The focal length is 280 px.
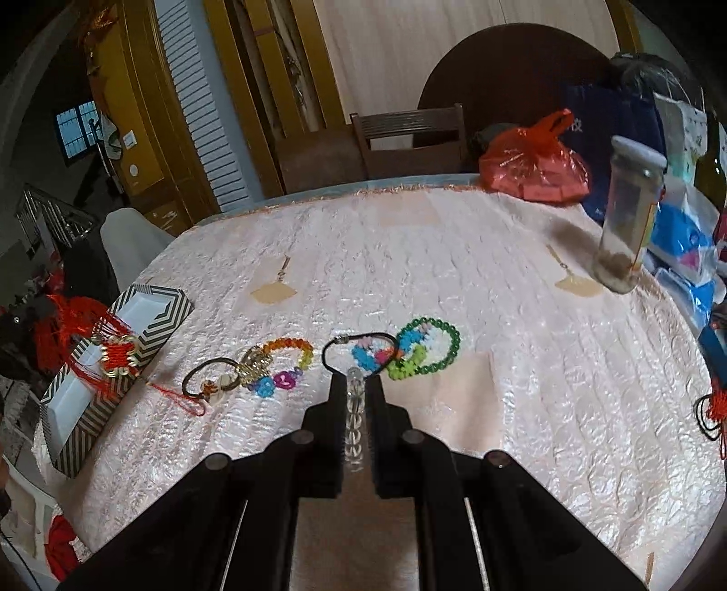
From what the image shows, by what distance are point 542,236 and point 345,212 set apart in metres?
0.34

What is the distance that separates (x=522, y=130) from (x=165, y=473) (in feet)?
2.30

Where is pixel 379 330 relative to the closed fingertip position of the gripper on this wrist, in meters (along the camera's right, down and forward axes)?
(0.026, -0.018, 0.136)

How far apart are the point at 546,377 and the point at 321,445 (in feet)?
0.67

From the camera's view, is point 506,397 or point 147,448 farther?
point 147,448

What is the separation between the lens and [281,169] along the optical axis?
102.5 cm

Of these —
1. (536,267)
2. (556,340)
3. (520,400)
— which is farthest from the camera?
(536,267)

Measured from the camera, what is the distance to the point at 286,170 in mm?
1023

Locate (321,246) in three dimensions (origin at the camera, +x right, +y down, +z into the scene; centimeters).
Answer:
(-4.5, -9.9, 41.7)

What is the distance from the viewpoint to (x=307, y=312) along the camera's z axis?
1.014 ft

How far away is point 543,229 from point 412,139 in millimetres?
901

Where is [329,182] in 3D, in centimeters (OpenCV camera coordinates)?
(-8.6, -50.5, 101.3)

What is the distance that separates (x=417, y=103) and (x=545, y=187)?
32.06 inches

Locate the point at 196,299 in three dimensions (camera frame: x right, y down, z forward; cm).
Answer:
(-24.2, -1.7, 39.0)

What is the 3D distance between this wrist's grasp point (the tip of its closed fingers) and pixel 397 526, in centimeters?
10.4

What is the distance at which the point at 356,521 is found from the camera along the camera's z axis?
0.14 metres

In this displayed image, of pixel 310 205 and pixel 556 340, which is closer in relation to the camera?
pixel 556 340

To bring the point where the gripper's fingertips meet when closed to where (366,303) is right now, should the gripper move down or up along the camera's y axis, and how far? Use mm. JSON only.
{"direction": "up", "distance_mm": 44}

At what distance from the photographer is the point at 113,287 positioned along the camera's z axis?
82.0cm

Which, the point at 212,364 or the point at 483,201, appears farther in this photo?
the point at 483,201

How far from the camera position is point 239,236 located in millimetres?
540

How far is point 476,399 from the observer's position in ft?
0.62

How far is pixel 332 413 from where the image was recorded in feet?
0.29

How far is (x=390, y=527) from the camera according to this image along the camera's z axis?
136 mm

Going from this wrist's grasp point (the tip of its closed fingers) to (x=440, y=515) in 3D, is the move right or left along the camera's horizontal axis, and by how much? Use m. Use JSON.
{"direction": "right", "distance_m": 0.017}

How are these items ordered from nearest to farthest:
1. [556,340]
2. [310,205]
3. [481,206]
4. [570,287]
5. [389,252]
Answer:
[556,340]
[570,287]
[389,252]
[481,206]
[310,205]

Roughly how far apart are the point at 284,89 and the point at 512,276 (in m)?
1.07
